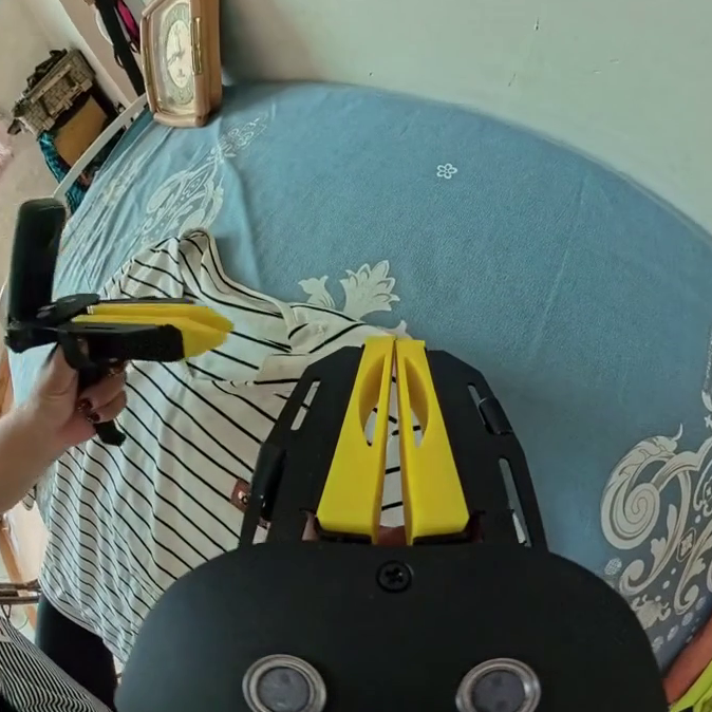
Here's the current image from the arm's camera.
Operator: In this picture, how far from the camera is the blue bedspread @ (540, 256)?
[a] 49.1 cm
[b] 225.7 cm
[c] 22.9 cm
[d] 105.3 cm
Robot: [c]
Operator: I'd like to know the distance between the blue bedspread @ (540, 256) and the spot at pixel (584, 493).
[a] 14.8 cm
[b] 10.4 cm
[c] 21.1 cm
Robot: [c]
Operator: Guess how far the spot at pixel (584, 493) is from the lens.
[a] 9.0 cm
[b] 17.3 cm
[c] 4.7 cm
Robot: [b]
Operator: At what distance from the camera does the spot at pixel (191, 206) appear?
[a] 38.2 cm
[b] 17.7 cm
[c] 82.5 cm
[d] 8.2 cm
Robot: [a]
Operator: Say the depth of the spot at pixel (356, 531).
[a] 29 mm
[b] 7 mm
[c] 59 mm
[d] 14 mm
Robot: [c]
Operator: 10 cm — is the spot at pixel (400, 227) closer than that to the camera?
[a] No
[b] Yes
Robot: [a]
